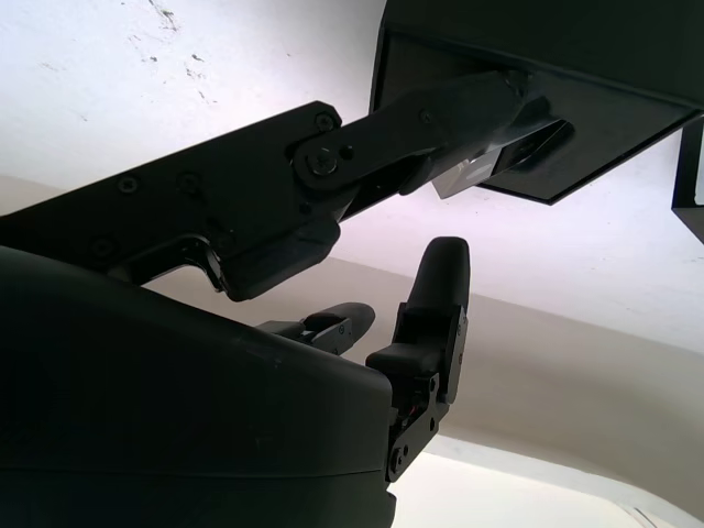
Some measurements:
Q1. Tell me the distance from the viewpoint to the surface at <79, 41>. I need it in inches.
A1. 8.8

Q2. In three-dimensional space, how far apart are the surface at <322, 47> and the surface at <294, 50>? I need it in inches.
A2. 0.6

Q3. Does the camera see the surface at <526, 384> at a greater distance than the surface at <322, 47>? (Y/N)
A3. Y

Q4. Answer this for the image: the surface at <670, 428> closer to the camera than the surface at <317, 76>? (Y/N)
A4. N

Q5. From the camera's point of view, which is nearer: the surface at <294, 50> or the surface at <519, 384>?
A5. surface at <294, 50>

Q6. If you measured straight from the surface at <317, 76> to the surface at <519, 384> with a ruler, what would you get? I need it in inches.
A6. 39.1

Q7. Checking: how far is the surface at <526, 384> from the surface at <670, 428>? I need it in inches.
A7. 13.9

